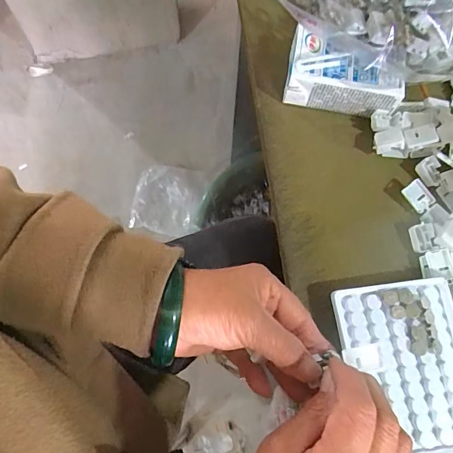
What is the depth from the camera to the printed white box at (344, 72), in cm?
38.0
